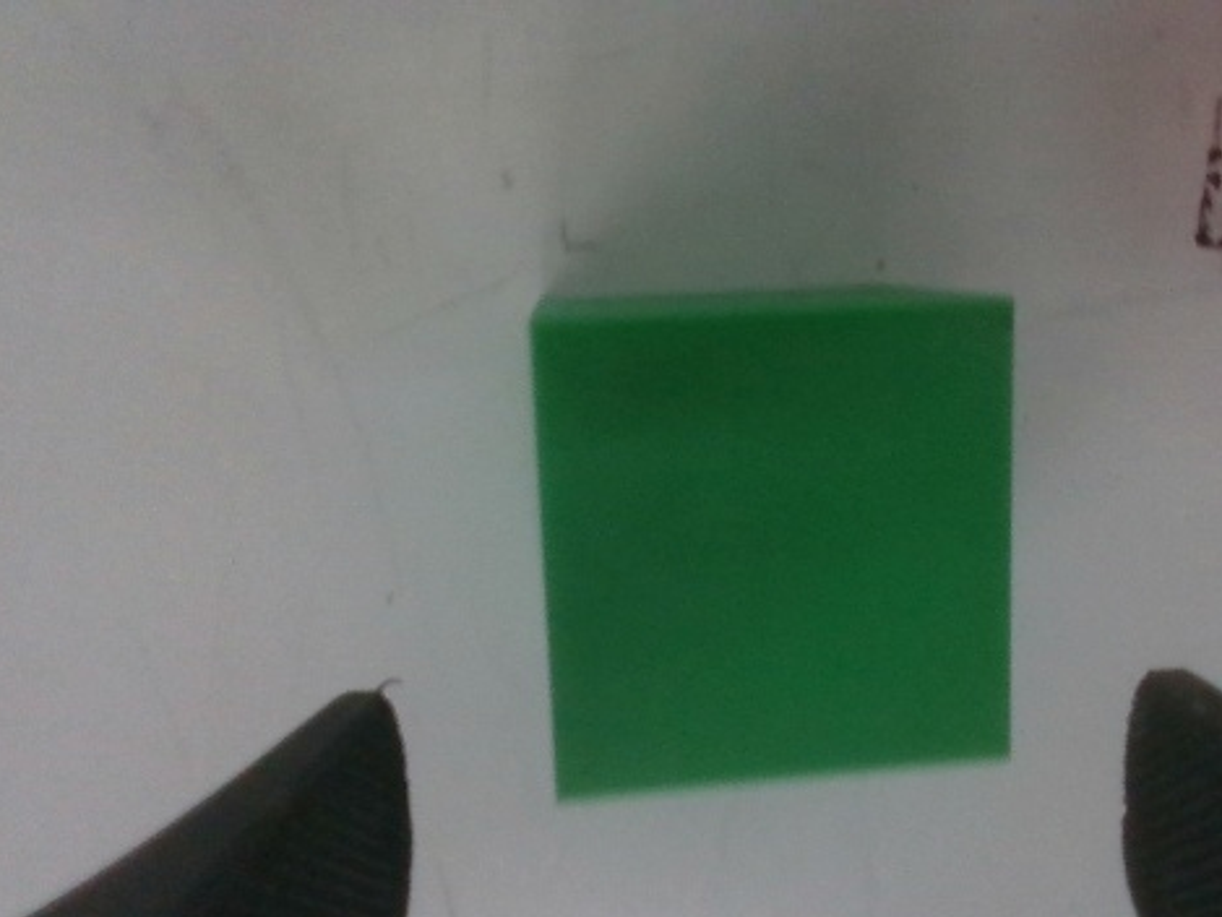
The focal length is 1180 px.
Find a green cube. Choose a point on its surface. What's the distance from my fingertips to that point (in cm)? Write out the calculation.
Where the fingertips would meet: pixel (762, 776), depth ≈ 11.9 cm
Green cube: pixel (777, 535), depth ≈ 13.2 cm
Ahead = object depth - fingertip depth = 13.2 - 11.9 = 1.3 cm
Right of the fingertips ≈ 0.2 cm
Down from the fingertips ≈ -2.4 cm
Distance = √(ahead² + right² + down²) = √(1.3² + 0.2² + (-2.4)²) = 2.7 cm
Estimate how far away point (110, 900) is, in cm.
8.0
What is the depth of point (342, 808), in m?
0.10
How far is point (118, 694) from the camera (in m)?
0.17
